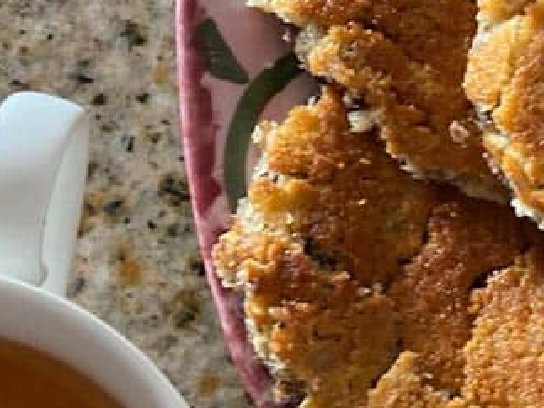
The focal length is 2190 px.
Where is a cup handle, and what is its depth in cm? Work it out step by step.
Pixel: (29, 191)
Opposite edges: (17, 279), (41, 93)
Apparent size = sqrt((41 - 17)^2 + (279 - 93)^2) = 188 px
True size ≈ 3.0 cm
Distance from the camera = focal length * true size / apparent size = 2190 * 3.0 / 188 = 34.9 cm
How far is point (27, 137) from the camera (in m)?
0.349
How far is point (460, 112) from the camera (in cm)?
40.3
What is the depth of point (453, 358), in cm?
40.8
